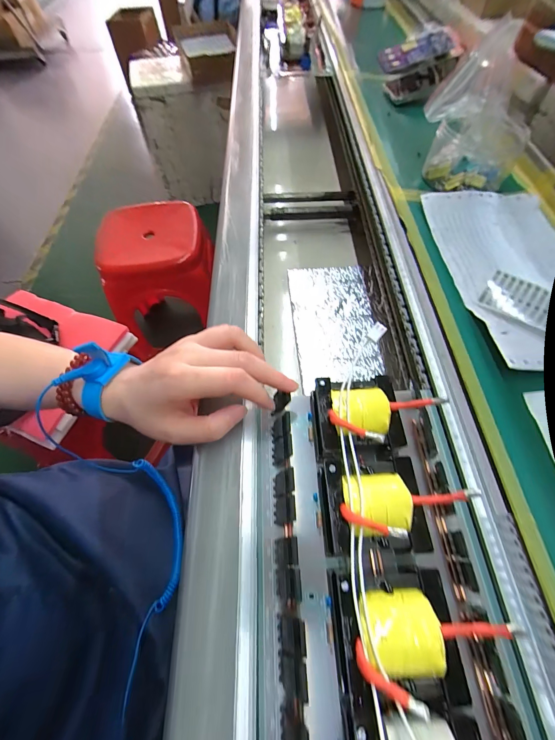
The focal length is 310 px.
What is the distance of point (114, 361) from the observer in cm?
24.2

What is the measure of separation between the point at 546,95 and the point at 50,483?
2.848 ft

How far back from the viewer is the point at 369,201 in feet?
1.315

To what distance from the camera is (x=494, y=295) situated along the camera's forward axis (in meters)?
0.285

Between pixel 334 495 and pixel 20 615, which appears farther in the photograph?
pixel 20 615

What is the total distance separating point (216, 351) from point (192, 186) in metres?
1.647

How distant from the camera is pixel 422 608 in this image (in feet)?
0.520

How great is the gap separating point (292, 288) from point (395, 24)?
958 mm

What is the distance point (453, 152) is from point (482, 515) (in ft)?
1.404

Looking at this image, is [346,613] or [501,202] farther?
[501,202]

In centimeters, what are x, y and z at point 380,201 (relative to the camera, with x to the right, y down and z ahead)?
(12.7, -21.0, 38.6)

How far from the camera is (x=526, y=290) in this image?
11.06 inches

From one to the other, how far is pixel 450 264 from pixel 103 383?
13.57 inches

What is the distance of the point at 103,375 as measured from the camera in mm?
233

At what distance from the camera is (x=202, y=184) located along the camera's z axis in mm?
1516

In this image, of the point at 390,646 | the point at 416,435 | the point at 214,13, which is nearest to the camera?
the point at 390,646

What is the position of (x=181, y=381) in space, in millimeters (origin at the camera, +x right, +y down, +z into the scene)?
(-60, 7, 194)

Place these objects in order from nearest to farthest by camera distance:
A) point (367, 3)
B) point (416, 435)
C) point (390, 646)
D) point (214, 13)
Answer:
point (390, 646) → point (416, 435) → point (367, 3) → point (214, 13)

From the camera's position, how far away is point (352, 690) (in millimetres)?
146

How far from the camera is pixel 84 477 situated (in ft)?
1.198

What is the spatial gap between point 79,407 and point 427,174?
471 mm

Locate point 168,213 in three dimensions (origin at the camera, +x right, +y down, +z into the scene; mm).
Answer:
(-296, -427, 846)

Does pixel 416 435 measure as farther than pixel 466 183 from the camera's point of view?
No
